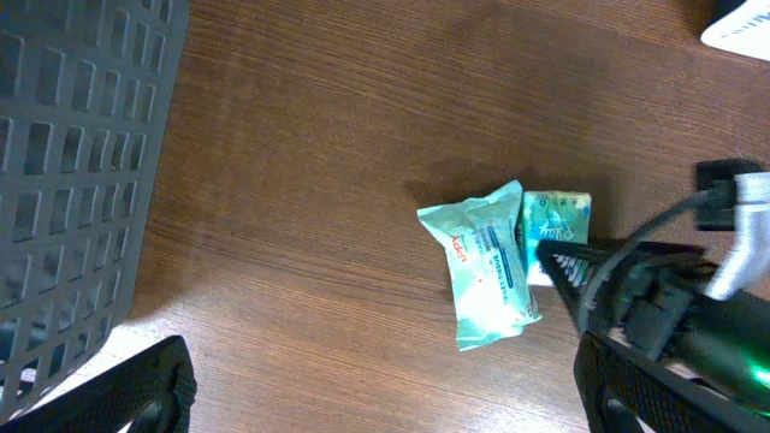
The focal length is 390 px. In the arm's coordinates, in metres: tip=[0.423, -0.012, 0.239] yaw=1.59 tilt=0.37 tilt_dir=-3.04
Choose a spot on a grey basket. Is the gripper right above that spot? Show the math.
Grey basket: pixel (89, 49)
Where the gripper would land: (394, 231)
Error right in the image ≈ -0.175 m
Error up in the image ≈ 0.116 m
Image right, in the arm's axes = (cos(yaw), sin(yaw)) = (cos(1.59), sin(1.59)) = (-0.019, 1.000)
Image up, in the arm's axes = (-sin(yaw), cos(yaw)) = (-1.000, -0.019)
Move = error right × image right + error up × image up = -0.175 × (-0.019, 1.000) + 0.116 × (-1.000, -0.019) = (-0.113, -0.177) m
Goal = tip + move = (0.423, -0.012) + (-0.113, -0.177) = (0.310, -0.189) m
Distance to move = √((-0.113)² + (-0.177)²) = 0.210 m
Lined up (within 0.02 m)? 0.210 ≥ 0.02, so no
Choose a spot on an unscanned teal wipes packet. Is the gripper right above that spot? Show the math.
Unscanned teal wipes packet: pixel (472, 226)
Where the gripper would land: (394, 231)
Error right in the image ≈ 0.060 m
Error up in the image ≈ 0.008 m
Image right, in the arm's axes = (cos(yaw), sin(yaw)) = (cos(1.59), sin(1.59)) = (-0.019, 1.000)
Image up, in the arm's axes = (-sin(yaw), cos(yaw)) = (-1.000, -0.019)
Move = error right × image right + error up × image up = 0.060 × (-0.019, 1.000) + 0.008 × (-1.000, -0.019) = (-0.009, 0.060) m
Goal = tip + move = (0.423, -0.012) + (-0.009, 0.060) = (0.414, 0.048) m
Distance to move = √((-0.009)² + 0.060²) = 0.061 m
Lined up (within 0.02 m)? 0.061 ≥ 0.02, so no
